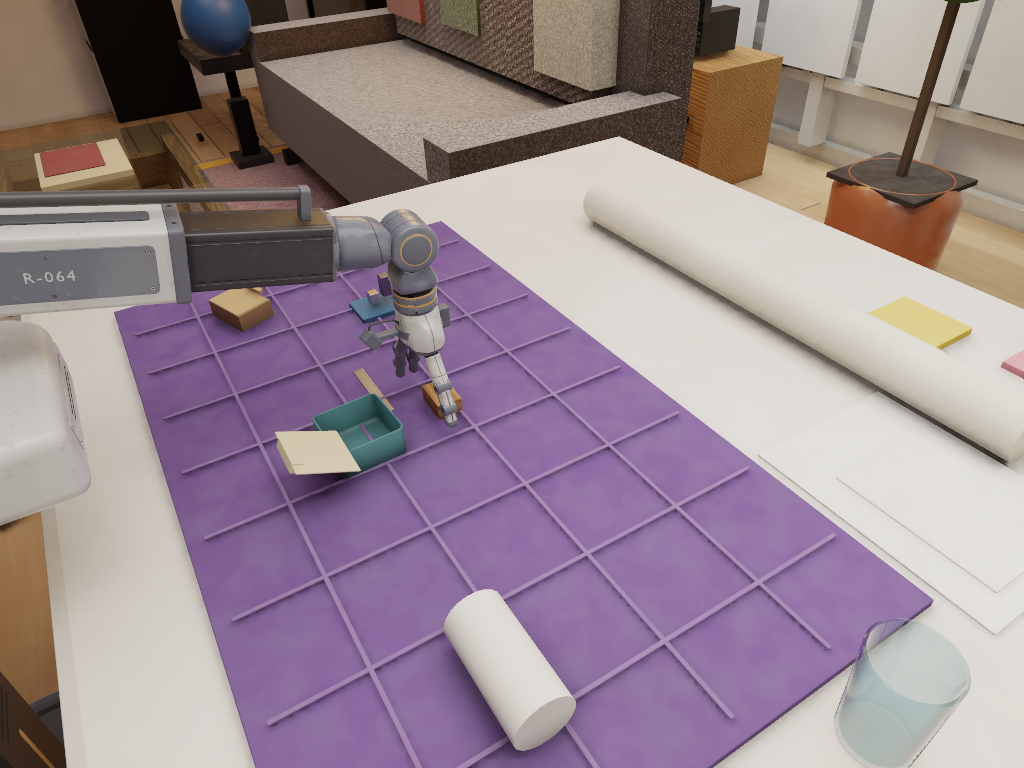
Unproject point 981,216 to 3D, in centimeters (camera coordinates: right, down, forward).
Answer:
(213.1, -76.0, 324.1)

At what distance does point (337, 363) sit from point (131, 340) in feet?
1.306

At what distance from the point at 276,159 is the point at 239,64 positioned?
1.796ft

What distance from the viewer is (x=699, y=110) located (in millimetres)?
3321

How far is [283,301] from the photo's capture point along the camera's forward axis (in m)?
1.370

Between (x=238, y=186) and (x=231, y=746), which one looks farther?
(x=238, y=186)

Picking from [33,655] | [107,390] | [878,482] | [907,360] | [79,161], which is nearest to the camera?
[878,482]

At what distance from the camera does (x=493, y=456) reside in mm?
1006

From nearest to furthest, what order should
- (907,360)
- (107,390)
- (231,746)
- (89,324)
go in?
(231,746), (907,360), (107,390), (89,324)

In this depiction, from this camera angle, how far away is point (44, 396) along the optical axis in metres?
0.721

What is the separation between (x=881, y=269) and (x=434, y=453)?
0.986m

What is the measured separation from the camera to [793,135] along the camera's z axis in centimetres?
395.2

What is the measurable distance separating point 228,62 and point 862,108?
340.9 cm

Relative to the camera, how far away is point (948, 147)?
3321mm

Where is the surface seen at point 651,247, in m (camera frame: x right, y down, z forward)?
(0.282, -0.276, 1.444)

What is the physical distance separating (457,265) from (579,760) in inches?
39.58

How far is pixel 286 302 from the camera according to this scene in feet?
4.482

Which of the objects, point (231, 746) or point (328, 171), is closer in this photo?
point (231, 746)

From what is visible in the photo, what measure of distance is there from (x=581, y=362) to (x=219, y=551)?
61.0 centimetres

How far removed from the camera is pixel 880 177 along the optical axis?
8.832 ft

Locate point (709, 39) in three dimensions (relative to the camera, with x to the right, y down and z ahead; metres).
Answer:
(0.919, -1.603, 3.323)

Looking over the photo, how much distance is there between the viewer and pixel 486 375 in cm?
115.9

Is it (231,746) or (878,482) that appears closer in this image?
(231,746)
